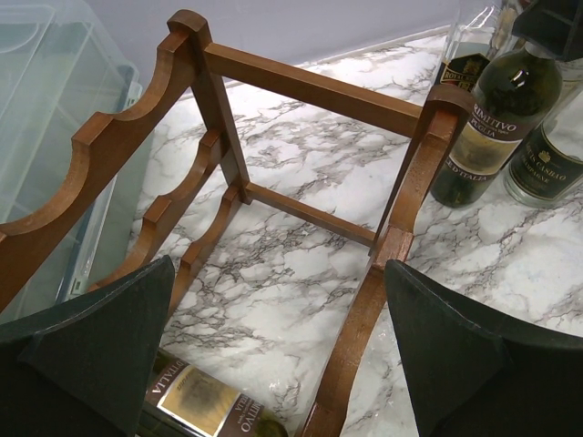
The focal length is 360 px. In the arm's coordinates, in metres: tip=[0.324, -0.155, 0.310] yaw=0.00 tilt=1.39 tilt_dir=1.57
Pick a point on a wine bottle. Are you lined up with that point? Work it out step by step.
Wine bottle: at (545, 168)
Spot straight below the gripper: (295, 367)
Gap right in the image ≈ 0.301 m
Gap up in the image ≈ 0.206 m
Image right, in the arm's axes = (cos(yaw), sin(yaw)) = (cos(0.00), sin(0.00)) = (1.000, 0.000)
Image up, in the arm's axes = (-sin(yaw), cos(yaw)) = (0.000, 1.000)
Move = gap right × image right + gap up × image up = 0.301 × (1.000, 0.000) + 0.206 × (0.000, 1.000) = (0.301, 0.206) m
Target = tip + move = (0.324, -0.155) + (0.301, 0.206) = (0.625, 0.051) m
Length of the move = √(0.301² + 0.206²) = 0.365 m
Lined up (within 0.02 m)? 0.365 ≥ 0.02, so no
